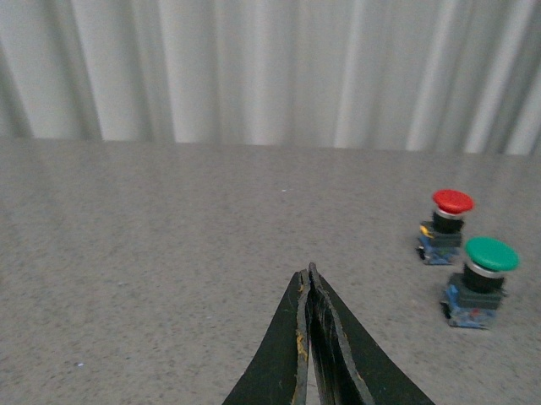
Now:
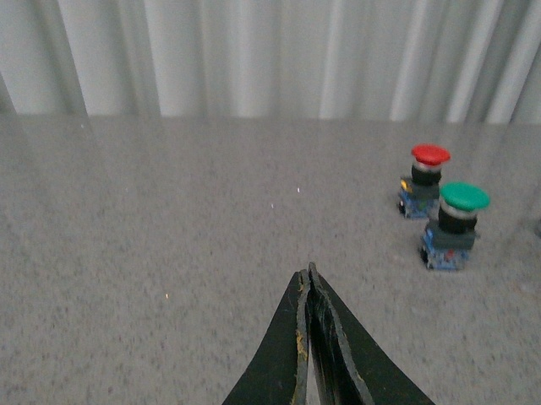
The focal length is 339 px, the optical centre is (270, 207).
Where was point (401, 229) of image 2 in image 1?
[422, 278]
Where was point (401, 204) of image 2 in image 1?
[420, 248]
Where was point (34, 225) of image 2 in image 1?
[46, 263]
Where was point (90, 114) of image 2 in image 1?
[105, 138]
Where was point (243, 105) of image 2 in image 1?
[258, 133]
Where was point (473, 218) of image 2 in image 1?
[500, 278]
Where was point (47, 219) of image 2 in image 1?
[59, 257]
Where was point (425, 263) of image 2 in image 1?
[448, 319]
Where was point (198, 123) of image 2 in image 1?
[212, 150]
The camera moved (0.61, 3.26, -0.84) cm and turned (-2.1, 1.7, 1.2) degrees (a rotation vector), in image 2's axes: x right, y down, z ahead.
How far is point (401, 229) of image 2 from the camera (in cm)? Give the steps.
Match in image 1: (422, 278)
Lens distortion: small
Without the rotation = (422, 278) rotated by (2.1, -1.7, -1.2) degrees = (410, 261)
Shift in y = 261 − 229 = 32 px
Pixels from centre = 261 − 207 = 54 px
Depth = (focal length × move down − pixels from centre × move ahead) ÷ shift = (339 × 3.26 − 54 × (-0.84)) ÷ 32 = (1105.14 − (-45.36)) ÷ 32 = 1150.5 ÷ 32 = 36.0 cm
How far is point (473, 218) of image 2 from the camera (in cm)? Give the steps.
Match in image 1: (500, 278)
Lens distortion: small
Without the rotation = (500, 278) rotated by (2.1, -1.7, -1.2) degrees = (485, 259)
Shift in y = 259 − 218 = 41 px
Pixels from centre = 259 − 207 = 52 px
Depth = (focal length × move down − pixels from centre × move ahead) ÷ shift = (339 × 3.26 − 52 × (-0.84)) ÷ 41 = (1105.14 − (-43.68)) ÷ 41 = 1148.82 ÷ 41 = 28.0 cm
